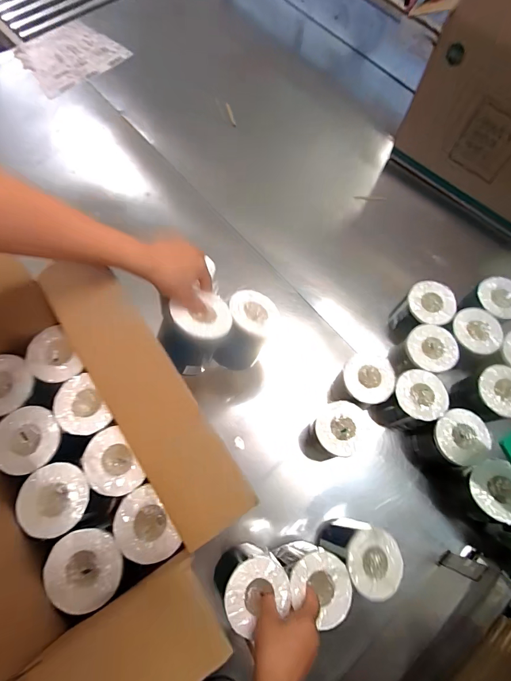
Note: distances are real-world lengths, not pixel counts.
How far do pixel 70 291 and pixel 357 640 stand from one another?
2.350ft

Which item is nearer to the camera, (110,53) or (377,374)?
(377,374)

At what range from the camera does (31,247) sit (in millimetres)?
370

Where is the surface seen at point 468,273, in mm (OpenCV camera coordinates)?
(561, -177, 928)

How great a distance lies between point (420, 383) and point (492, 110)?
1.854 feet

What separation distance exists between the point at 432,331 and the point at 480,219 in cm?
42.4

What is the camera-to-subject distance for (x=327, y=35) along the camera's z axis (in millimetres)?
1133

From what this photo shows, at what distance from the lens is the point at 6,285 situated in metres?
0.455

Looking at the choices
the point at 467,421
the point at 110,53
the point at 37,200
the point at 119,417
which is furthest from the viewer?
the point at 110,53

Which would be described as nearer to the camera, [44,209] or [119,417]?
[44,209]

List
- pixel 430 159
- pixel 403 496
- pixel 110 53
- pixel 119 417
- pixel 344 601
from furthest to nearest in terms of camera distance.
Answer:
pixel 110 53 → pixel 430 159 → pixel 403 496 → pixel 344 601 → pixel 119 417

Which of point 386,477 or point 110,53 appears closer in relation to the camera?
point 386,477

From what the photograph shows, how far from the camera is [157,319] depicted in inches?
21.91

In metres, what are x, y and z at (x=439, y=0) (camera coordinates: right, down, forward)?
(0.355, -0.657, 0.679)

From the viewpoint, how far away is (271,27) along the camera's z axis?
1.247 m

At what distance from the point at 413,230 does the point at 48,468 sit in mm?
998

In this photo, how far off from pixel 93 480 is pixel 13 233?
330mm

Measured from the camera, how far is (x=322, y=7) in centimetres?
107.2

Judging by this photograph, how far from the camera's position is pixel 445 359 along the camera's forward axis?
64.9cm

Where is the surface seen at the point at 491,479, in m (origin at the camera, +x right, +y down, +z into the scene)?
(0.385, 0.227, 0.573)

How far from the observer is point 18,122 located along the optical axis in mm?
1047

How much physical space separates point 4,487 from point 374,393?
0.584m

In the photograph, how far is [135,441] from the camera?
1.415 feet
